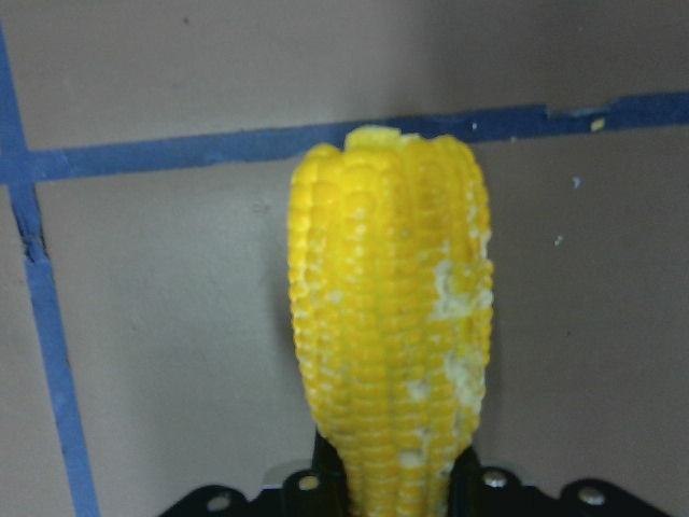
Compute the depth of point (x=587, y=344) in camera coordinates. 17.2 centimeters
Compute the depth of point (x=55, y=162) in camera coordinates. 16.8 centimeters
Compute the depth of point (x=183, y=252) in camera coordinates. 17.2 centimeters
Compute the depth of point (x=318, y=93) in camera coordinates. 16.0 centimeters
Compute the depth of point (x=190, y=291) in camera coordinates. 17.5 centimeters
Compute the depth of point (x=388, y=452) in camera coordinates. 11.5 centimeters
